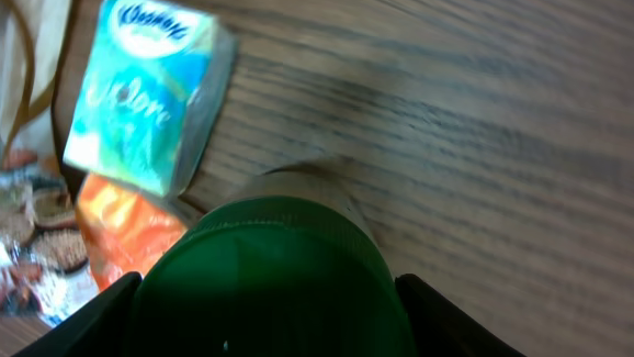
Want the tan PanTree snack bag seen at 11,269 farther from the image centre? Push it from which side, left or right?
right
If you crop this photo from the bottom edge upward, is the teal wipes pack the last of the two to be cut away, compared with the packet seen at 133,229?
yes
